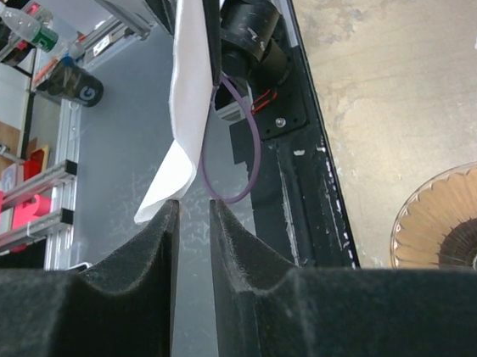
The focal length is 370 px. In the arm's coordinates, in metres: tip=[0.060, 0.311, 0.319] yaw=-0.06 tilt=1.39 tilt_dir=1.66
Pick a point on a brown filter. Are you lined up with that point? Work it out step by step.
Brown filter: at (472, 225)
Going straight down, the gripper lands at: (385, 284)
Error right in the image: about 0.086 m
Error up in the image: about 0.015 m
Image right, in the arm's axes = (cos(yaw), sin(yaw)) = (cos(-0.06), sin(-0.06)) = (0.998, -0.060)
Image up, in the arm's axes = (-sin(yaw), cos(yaw)) = (0.060, 0.998)
Move = error right * image right + error up * image up = 0.086 * (0.998, -0.060) + 0.015 * (0.060, 0.998) = (0.087, 0.010) m
New position = tip + move = (0.060, 0.311) + (0.087, 0.010) = (0.147, 0.321) m
Length of the move = sqrt(0.087^2 + 0.010^2) = 0.088 m
Lined up (within 0.02 m)? 0.088 >= 0.02, so no
